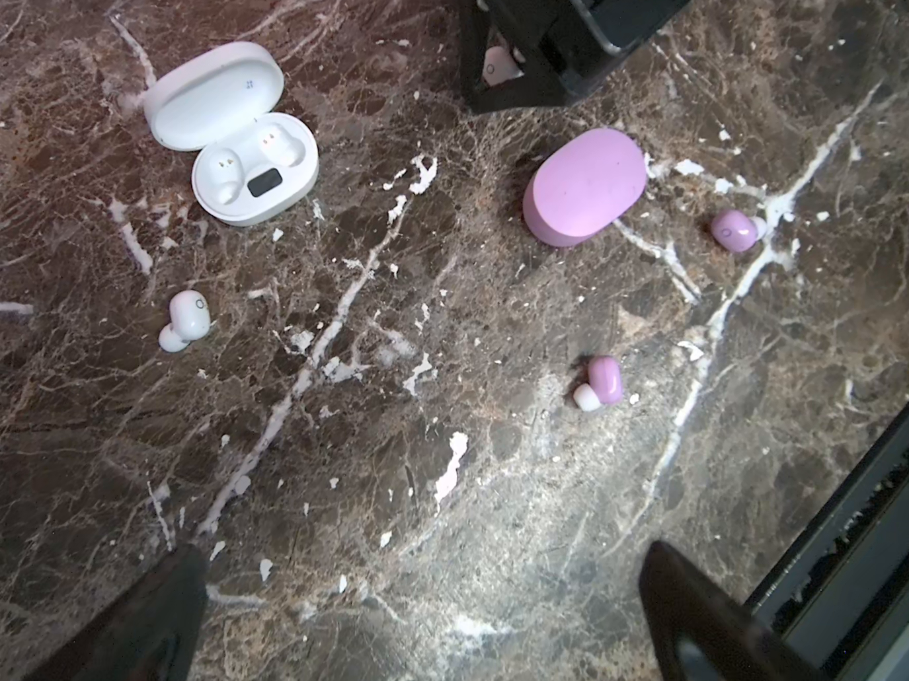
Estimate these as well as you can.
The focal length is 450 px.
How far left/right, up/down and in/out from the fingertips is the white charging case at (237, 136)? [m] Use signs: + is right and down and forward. [-0.081, -0.063, +0.160]
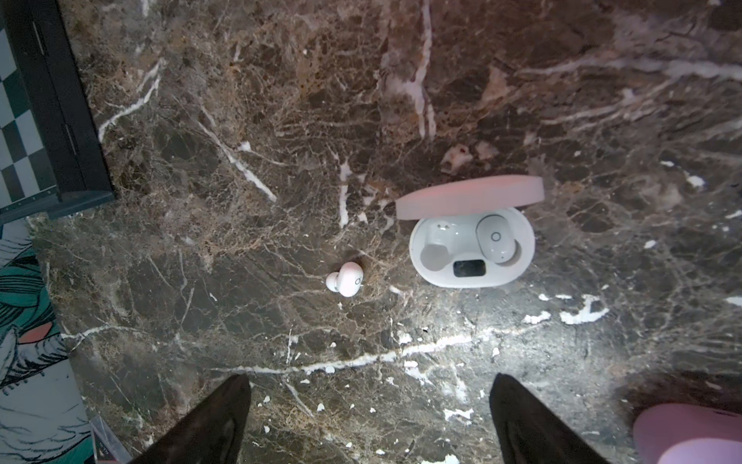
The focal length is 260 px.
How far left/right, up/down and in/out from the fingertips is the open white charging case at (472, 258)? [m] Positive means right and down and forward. [+0.055, -0.020, +0.053]
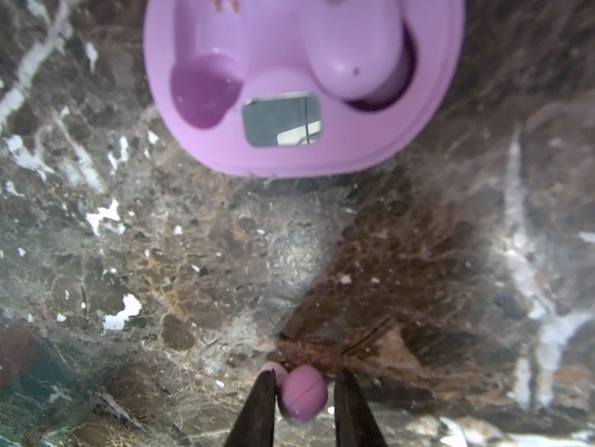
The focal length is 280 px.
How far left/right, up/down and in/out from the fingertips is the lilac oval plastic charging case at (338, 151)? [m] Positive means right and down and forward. [+0.008, -0.075, -0.009]
